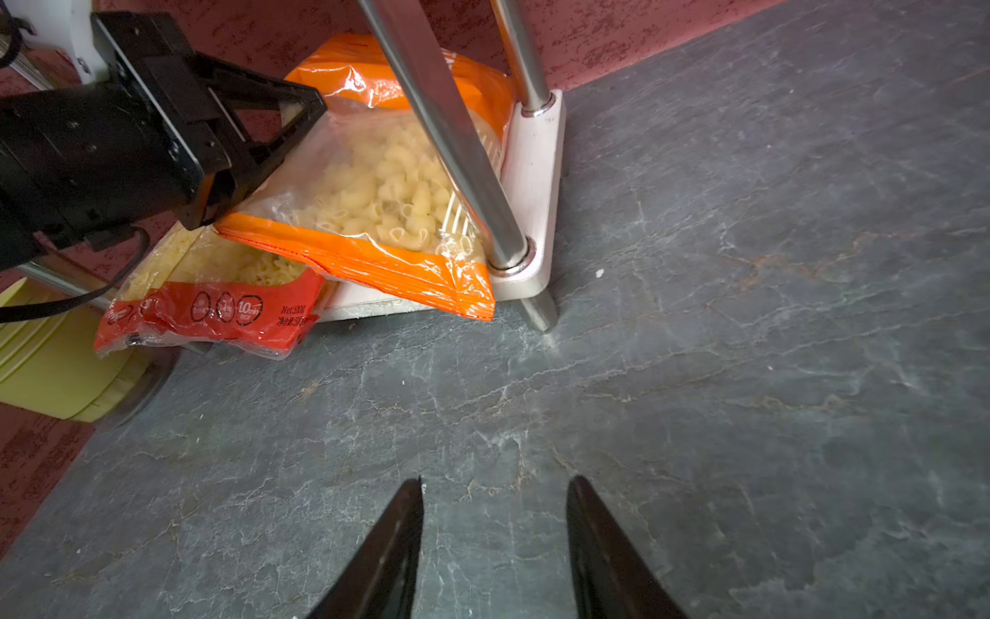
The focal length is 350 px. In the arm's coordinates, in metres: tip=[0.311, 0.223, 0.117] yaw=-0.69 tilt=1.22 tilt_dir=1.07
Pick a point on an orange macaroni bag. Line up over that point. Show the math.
Orange macaroni bag: pixel (359, 209)
Going straight down, the gripper lands at: (587, 550)
Error right in the image ≈ -0.075 m
Error up in the image ≈ 0.149 m
Image right, in the arm's axes = (cos(yaw), sin(yaw)) = (cos(-0.69), sin(-0.69)) = (0.771, -0.637)
Image up, in the arm's axes = (-sin(yaw), cos(yaw)) = (0.637, 0.771)
Move = error right × image right + error up × image up = -0.075 × (0.771, -0.637) + 0.149 × (0.637, 0.771) = (0.037, 0.163) m
Goal = tip + move = (0.311, 0.223) + (0.037, 0.163) = (0.348, 0.386) m
Length of the move = √(0.037² + 0.163²) = 0.167 m
Lined up already (within 0.02 m)? 0.167 ≥ 0.02, so no
